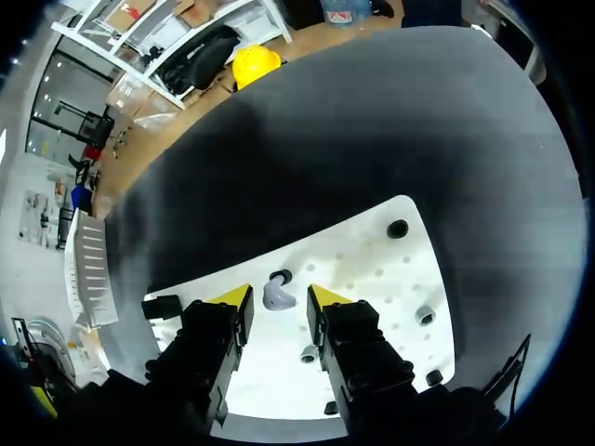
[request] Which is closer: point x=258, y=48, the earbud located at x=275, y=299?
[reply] the earbud located at x=275, y=299
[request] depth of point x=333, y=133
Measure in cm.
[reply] about 14.4cm
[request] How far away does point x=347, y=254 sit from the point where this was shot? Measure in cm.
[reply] about 12.0cm
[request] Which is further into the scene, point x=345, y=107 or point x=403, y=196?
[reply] point x=345, y=107
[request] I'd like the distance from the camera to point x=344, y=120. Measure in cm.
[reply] about 14.3cm
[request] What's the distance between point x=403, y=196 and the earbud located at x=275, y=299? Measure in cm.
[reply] about 10.2cm
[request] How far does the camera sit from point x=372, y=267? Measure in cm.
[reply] about 11.3cm
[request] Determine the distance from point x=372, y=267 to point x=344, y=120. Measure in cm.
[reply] about 11.5cm
